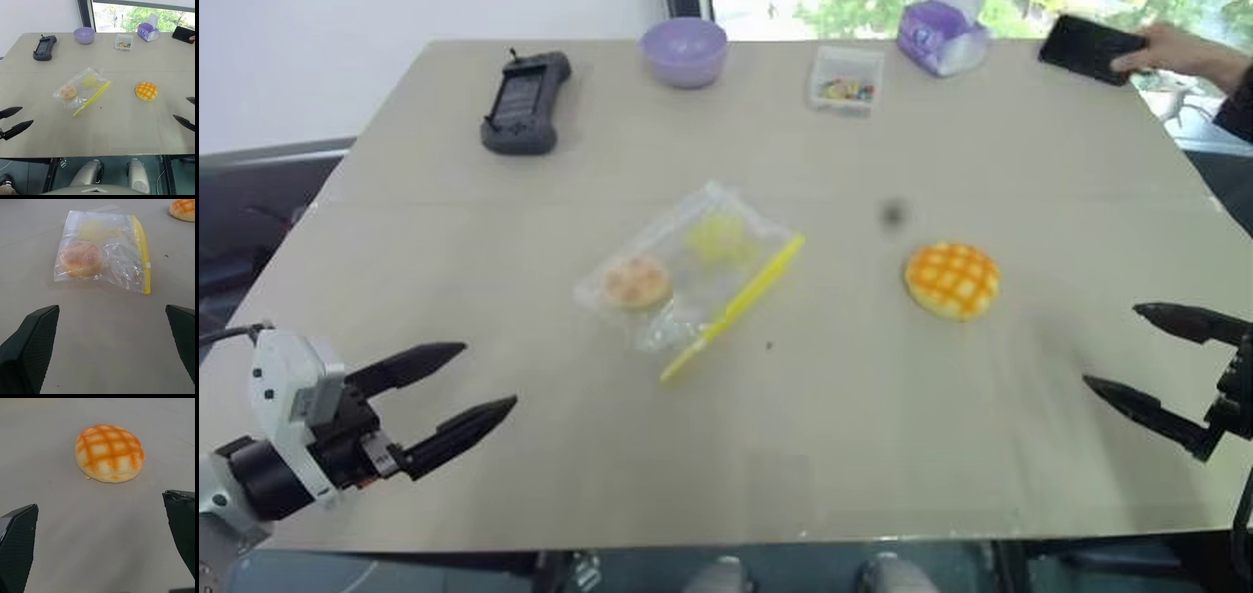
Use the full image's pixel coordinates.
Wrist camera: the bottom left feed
[INFO] the bun seen at (x=110, y=452) aperture needed: 3.3 inches
[INFO] distance camera to the bun seen at (x=110, y=452): 8.3 inches
